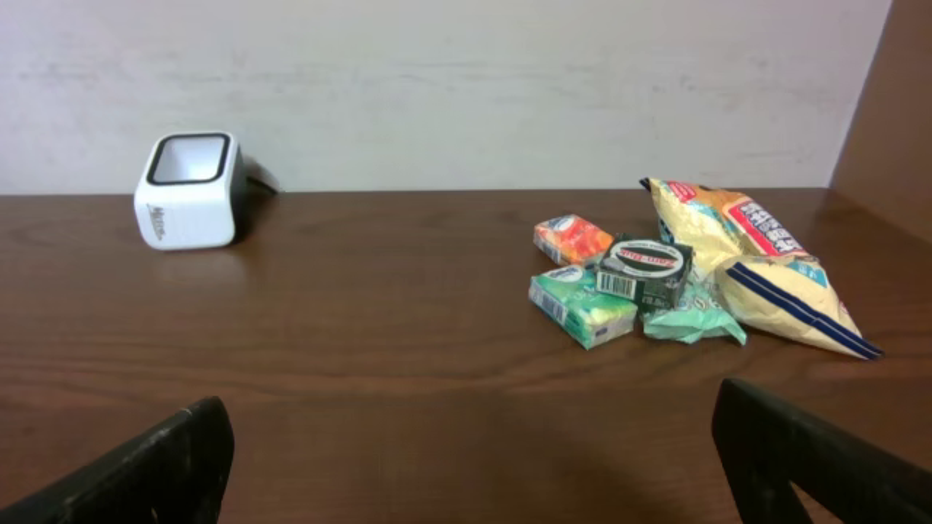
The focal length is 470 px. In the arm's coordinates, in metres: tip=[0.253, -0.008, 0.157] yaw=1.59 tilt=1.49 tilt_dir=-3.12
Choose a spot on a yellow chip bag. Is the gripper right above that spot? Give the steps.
Yellow chip bag: at (778, 296)
Spot straight below the gripper: below the picture
Gap right in the picture ≈ 0.230 m
Gap up in the picture ≈ 0.221 m
Picture right, in the arm's axes = (cos(yaw), sin(yaw)) = (cos(1.59), sin(1.59)) = (-0.019, 1.000)
Picture up, in the arm's axes = (-sin(yaw), cos(yaw)) = (-1.000, -0.019)
Move = gap right × picture right + gap up × picture up = 0.230 × (-0.019, 1.000) + 0.221 × (-1.000, -0.019) = (-0.225, 0.226) m
Goal = tip + move = (0.253, -0.008) + (-0.225, 0.226) = (0.028, 0.218) m
Distance to move = √((-0.225)² + 0.226²) = 0.319 m
Lined up (within 0.02 m)? 0.319 ≥ 0.02, so no
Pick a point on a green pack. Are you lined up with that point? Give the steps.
Green pack: at (593, 315)
Spot straight below the gripper: below the picture
Gap right in the picture ≈ 0.099 m
Gap up in the picture ≈ 0.225 m
Picture right, in the arm's axes = (cos(yaw), sin(yaw)) = (cos(1.59), sin(1.59)) = (-0.019, 1.000)
Picture up, in the arm's axes = (-sin(yaw), cos(yaw)) = (-1.000, -0.019)
Move = gap right × picture right + gap up × picture up = 0.099 × (-0.019, 1.000) + 0.225 × (-1.000, -0.019) = (-0.227, 0.095) m
Goal = tip + move = (0.253, -0.008) + (-0.227, 0.095) = (0.026, 0.087) m
Distance to move = √((-0.227)² + 0.095²) = 0.246 m
Lined up (within 0.02 m)? 0.246 ≥ 0.02, so no
